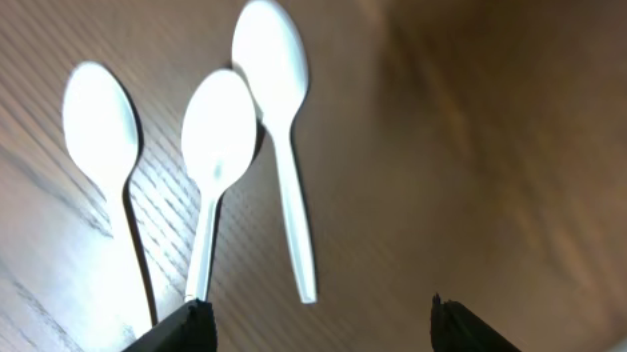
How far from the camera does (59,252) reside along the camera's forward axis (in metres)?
0.24

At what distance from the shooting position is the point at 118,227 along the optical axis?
9.45 inches

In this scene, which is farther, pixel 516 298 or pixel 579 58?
pixel 516 298

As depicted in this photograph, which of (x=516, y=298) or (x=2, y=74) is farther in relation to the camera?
(x=516, y=298)

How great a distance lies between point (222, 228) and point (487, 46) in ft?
0.57

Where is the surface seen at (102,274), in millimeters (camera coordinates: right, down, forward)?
(-121, 56, 248)

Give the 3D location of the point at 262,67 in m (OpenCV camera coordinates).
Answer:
(-0.026, -0.056, 0.221)

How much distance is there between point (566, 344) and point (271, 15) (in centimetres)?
26.8

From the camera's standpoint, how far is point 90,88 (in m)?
0.22

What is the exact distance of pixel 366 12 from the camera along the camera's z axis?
0.22 m

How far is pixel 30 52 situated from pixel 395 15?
0.611 feet

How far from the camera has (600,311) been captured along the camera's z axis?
26.8 centimetres

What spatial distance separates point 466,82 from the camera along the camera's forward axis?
230 mm

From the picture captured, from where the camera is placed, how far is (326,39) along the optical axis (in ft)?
0.73

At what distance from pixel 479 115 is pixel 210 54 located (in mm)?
147

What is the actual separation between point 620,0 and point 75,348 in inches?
14.32

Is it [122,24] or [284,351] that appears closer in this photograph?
[122,24]

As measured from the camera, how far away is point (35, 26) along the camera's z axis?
0.21 meters

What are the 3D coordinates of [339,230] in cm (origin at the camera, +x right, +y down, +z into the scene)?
(1.5, 3.1, 24.8)

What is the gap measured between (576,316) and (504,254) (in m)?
0.07

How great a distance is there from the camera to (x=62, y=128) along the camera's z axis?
0.746 feet
